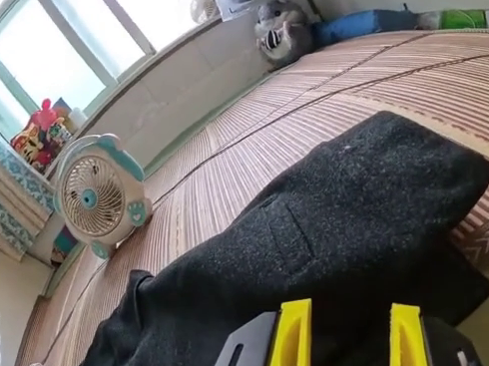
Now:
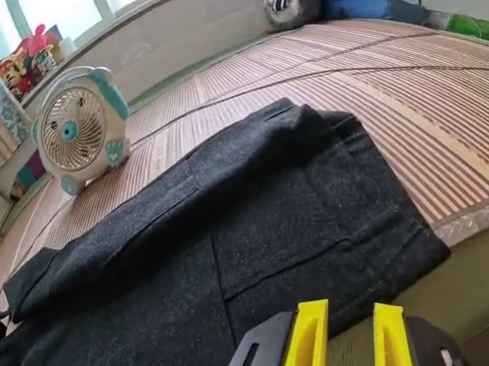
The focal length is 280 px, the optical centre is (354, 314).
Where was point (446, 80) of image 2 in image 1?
[449, 75]
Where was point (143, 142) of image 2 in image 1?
[164, 198]
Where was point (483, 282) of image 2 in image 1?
out of view
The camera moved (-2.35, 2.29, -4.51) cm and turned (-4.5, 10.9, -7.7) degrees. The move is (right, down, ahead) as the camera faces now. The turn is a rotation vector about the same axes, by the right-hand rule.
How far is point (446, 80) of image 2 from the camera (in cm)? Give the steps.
In image 1: (449, 75)
Lens distortion: too large to triangulate
Depth ≈ 47.2 cm
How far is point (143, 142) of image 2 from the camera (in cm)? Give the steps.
In image 1: (164, 198)
Lens distortion: too large to triangulate
Depth ≈ 62.6 cm
